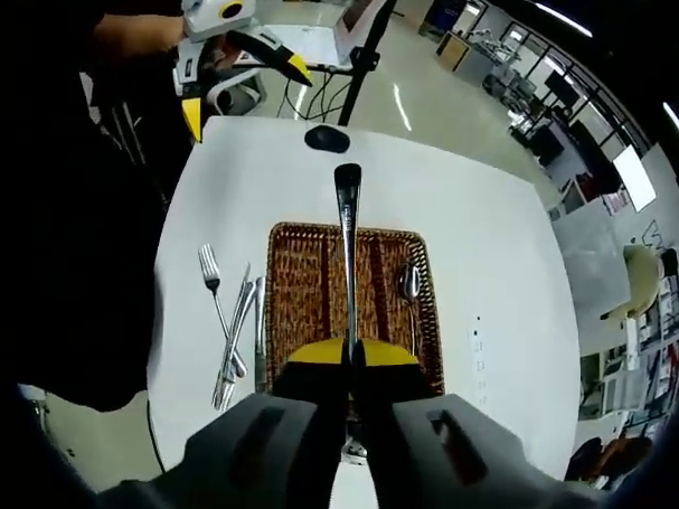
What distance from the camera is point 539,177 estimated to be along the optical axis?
2552mm

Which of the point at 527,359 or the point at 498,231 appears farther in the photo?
the point at 498,231

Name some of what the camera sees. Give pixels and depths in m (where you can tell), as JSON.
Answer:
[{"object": "white table", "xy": [493, 269], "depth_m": 0.478}, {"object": "fork", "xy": [216, 304], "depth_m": 0.320}, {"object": "wicker tray", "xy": [283, 293], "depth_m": 0.349}, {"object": "utensil", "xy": [347, 263]}]

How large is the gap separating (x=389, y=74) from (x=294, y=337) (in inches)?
132.60

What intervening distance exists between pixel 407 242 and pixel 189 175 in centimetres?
44.4

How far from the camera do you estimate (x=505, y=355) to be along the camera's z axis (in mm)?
398

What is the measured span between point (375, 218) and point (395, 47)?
4.761 meters

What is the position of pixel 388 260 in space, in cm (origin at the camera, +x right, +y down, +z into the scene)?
(8.6, 1.0, 40.8)

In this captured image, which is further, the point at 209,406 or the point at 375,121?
the point at 375,121

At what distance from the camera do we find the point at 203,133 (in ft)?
1.405

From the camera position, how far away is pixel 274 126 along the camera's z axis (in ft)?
1.572

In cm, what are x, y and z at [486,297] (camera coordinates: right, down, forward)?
(31.8, 9.8, 44.1)

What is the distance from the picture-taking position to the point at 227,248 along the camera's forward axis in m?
0.356

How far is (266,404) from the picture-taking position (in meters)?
0.063

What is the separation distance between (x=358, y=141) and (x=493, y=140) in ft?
10.221

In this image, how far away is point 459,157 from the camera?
2.006ft

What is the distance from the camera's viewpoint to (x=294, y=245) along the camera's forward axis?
0.382 m

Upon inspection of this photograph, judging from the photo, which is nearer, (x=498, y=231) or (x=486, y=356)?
(x=486, y=356)
